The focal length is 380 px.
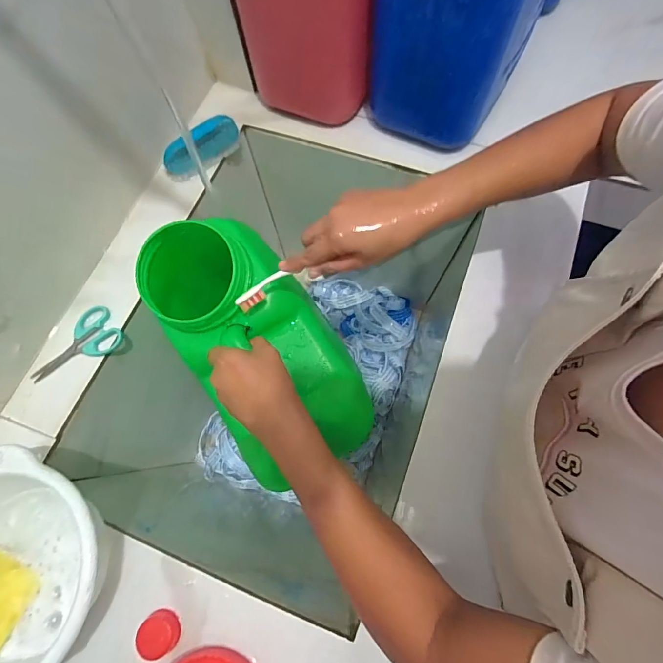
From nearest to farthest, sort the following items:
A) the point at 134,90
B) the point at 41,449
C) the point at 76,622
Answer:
1. the point at 76,622
2. the point at 41,449
3. the point at 134,90

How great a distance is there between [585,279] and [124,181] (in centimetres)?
59.1

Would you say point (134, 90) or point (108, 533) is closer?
point (108, 533)

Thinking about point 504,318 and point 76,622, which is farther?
point 504,318

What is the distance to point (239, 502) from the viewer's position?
0.76 meters

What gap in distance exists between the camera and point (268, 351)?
38.6 centimetres

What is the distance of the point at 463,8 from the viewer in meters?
0.40

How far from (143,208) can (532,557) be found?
2.064 ft

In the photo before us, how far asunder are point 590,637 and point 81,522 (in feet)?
1.35

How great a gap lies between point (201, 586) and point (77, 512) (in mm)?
154

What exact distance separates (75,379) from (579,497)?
1.798ft

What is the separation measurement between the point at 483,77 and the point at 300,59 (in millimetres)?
232

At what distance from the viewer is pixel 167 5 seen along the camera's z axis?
526 millimetres

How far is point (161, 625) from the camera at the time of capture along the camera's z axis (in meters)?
0.39

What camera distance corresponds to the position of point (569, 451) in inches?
9.77

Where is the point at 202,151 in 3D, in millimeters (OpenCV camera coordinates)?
(-195, -272, 590)

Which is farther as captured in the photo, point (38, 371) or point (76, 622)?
point (38, 371)

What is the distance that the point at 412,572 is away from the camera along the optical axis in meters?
0.29

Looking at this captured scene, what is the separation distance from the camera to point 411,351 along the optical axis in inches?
35.46

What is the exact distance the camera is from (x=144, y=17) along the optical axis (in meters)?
0.52

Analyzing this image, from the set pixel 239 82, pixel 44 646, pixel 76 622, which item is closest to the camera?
pixel 76 622

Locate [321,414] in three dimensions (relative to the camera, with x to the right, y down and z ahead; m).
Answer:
(-0.010, 0.089, 0.403)

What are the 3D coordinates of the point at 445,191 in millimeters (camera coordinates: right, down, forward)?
(105, -128, 352)
